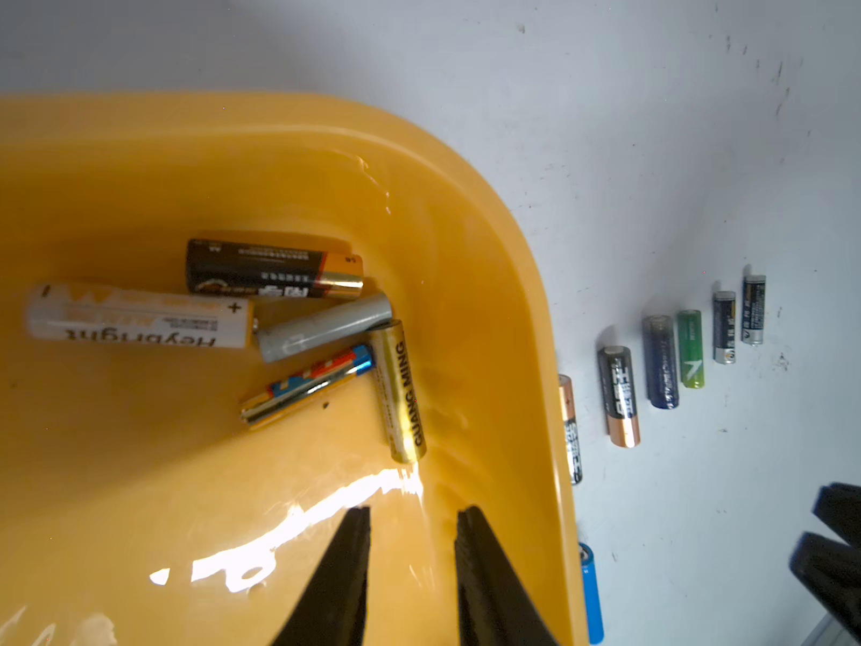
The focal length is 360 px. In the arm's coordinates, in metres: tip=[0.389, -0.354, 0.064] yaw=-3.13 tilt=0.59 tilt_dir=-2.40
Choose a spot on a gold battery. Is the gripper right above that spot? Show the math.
Gold battery: at (401, 418)
Where the gripper would land: (364, 451)
Error right in the picture ≈ 0.011 m
Error up in the picture ≈ 0.014 m
Picture right, in the arm's axes = (cos(yaw), sin(yaw)) = (cos(-3.13), sin(-3.13)) = (-1.000, -0.012)
Picture up, in the arm's axes = (-sin(yaw), cos(yaw)) = (0.012, -1.000)
Move = error right * picture right + error up * picture up = 0.011 * (-1.000, -0.012) + 0.014 * (0.012, -1.000) = (-0.011, -0.014) m
Goal = tip + move = (0.389, -0.354) + (-0.011, -0.014) = (0.378, -0.368) m
Length of the move = sqrt((-0.011)^2 + (-0.014)^2) = 0.018 m
Lined up (within 0.02 m)? 0.018 < 0.02, so yes
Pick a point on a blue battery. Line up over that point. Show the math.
Blue battery: at (660, 339)
Where the gripper would land: (364, 451)
Error right in the picture ≈ 0.158 m
Error up in the picture ≈ 0.030 m
Picture right, in the arm's axes = (cos(yaw), sin(yaw)) = (cos(-3.13), sin(-3.13)) = (-1.000, -0.012)
Picture up, in the arm's axes = (-sin(yaw), cos(yaw)) = (0.012, -1.000)
Move = error right * picture right + error up * picture up = 0.158 * (-1.000, -0.012) + 0.030 * (0.012, -1.000) = (-0.158, -0.032) m
Goal = tip + move = (0.389, -0.354) + (-0.158, -0.032) = (0.231, -0.386) m
Length of the move = sqrt((-0.158)^2 + (-0.032)^2) = 0.161 m
Lined up before moving (within 0.02 m)? 0.161 >= 0.02, so no
